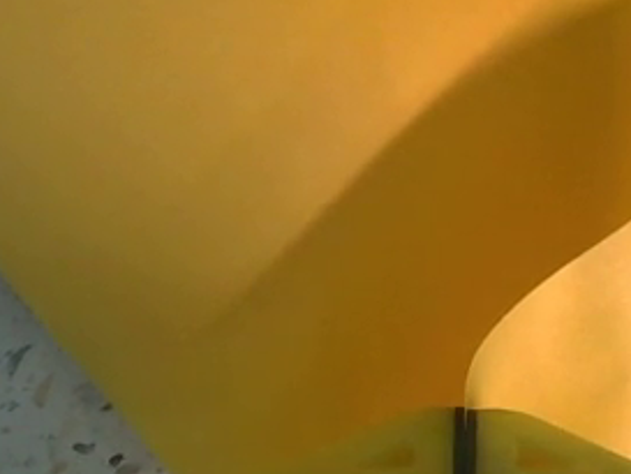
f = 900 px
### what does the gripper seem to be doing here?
it seems to be working right up close to something smooth and yellow-orange, though the exact task isn't clear.

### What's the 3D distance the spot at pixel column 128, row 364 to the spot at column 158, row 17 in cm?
4.2

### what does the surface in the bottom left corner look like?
pale and speckled, like terrazzo

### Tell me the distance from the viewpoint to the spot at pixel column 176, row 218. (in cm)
11.4

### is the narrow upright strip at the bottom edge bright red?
no, it's black

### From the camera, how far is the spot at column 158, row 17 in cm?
11.0

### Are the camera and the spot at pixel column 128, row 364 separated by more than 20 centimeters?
No

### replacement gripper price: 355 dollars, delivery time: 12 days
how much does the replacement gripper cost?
355 dollars

